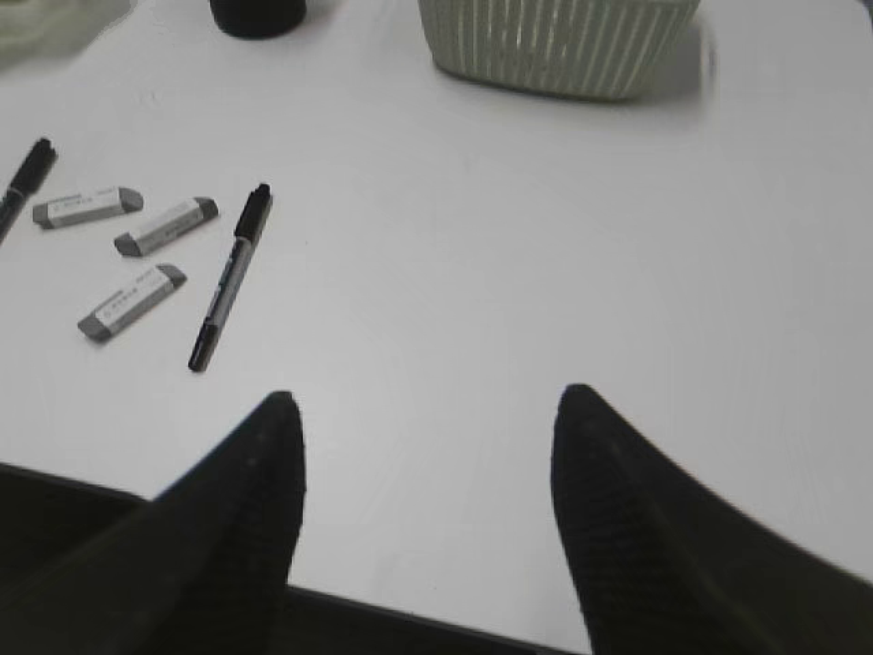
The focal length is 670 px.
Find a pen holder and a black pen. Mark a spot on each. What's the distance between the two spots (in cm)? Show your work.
Pen holder: pixel (577, 48), depth ≈ 46.9 cm
Black pen: pixel (253, 219), depth ≈ 42.7 cm
Difference across the image ≈ 24.8 cm
Depth difference = 46.9 - 42.7 = 4.2 cm
Straight-line distance = sqrt(difference across the image^2 + depth difference^2) = sqrt(24.8^2 + 4.2^2) = 25.2 cm
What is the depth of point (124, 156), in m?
0.467
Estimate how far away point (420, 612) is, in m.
0.309
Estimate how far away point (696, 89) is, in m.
0.523
